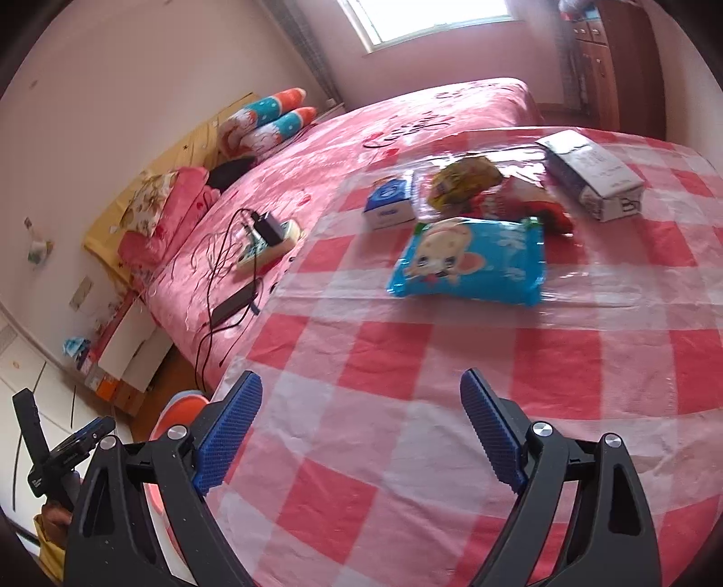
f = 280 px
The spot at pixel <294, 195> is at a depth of 0.825 m.
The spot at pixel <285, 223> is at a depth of 0.635 m.
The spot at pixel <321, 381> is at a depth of 0.196 m.
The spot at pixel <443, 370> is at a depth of 0.161 m.
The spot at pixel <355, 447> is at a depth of 0.152 m.
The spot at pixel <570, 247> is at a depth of 0.167 m.
